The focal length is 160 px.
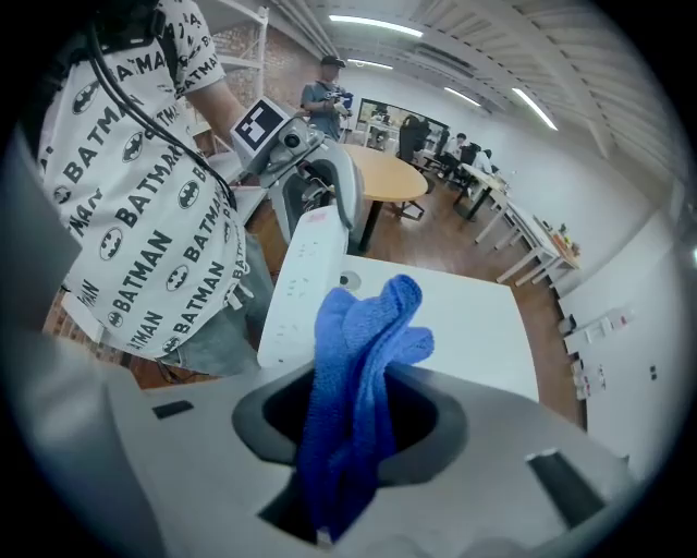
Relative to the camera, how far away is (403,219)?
2085 mm

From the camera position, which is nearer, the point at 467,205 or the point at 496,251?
the point at 496,251

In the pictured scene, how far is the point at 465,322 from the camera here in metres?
0.424

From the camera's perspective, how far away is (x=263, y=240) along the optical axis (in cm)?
151.6

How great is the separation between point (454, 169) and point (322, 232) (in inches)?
177.42

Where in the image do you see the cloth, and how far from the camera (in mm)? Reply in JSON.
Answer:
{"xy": [354, 403], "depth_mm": 76}

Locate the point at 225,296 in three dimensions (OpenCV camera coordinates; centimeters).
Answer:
(-20.4, 3.3, 23.0)

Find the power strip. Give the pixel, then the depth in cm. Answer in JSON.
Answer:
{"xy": [300, 289], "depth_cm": 13.7}

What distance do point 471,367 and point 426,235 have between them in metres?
1.916

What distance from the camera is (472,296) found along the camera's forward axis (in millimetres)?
483

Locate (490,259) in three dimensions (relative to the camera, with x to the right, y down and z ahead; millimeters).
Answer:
(2065, -249, 1975)

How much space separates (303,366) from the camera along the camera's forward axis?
0.082m

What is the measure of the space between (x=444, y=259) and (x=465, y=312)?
1.569 meters

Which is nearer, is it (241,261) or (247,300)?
(241,261)

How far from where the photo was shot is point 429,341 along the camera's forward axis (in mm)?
106

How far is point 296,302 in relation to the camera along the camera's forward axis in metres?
0.132

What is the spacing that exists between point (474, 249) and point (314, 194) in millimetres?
2609

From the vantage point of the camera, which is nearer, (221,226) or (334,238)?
(334,238)

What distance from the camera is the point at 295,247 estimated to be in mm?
165
